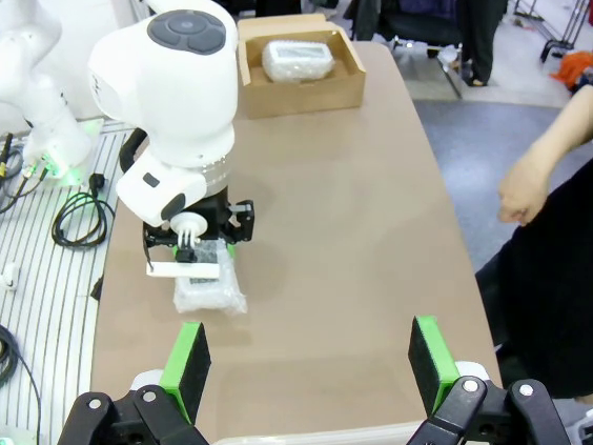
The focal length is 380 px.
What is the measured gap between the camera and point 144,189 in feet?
1.179

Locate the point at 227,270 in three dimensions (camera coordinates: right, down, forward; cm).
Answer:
(-9.4, 6.6, 51.6)

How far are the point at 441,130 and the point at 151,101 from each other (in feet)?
6.646

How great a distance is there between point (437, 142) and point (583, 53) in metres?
1.990

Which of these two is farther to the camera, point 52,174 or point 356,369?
point 52,174

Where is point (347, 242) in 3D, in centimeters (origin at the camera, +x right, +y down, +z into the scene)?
(8.0, 3.2, 60.2)

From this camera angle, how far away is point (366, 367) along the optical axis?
49.4 centimetres

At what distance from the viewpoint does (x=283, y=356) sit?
506 mm

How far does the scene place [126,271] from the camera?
57.7cm

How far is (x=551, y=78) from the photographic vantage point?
2.491 m

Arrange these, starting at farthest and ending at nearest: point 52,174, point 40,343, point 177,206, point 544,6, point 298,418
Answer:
1. point 544,6
2. point 52,174
3. point 40,343
4. point 298,418
5. point 177,206

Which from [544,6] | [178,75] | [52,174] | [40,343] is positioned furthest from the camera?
[544,6]

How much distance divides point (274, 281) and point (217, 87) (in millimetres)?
330

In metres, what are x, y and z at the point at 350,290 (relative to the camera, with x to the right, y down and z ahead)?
(0.080, 0.101, 0.557)

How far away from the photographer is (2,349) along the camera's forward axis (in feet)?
1.955

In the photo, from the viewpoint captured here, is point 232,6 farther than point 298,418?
Yes

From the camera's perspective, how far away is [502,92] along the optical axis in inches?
90.19

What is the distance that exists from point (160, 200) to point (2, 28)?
0.592m

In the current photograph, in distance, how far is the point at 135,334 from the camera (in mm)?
522

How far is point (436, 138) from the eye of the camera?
2.013 metres

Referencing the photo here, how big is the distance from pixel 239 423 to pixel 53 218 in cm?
67.1

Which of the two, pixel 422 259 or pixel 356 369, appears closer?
pixel 356 369

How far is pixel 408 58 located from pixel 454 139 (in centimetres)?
78.5
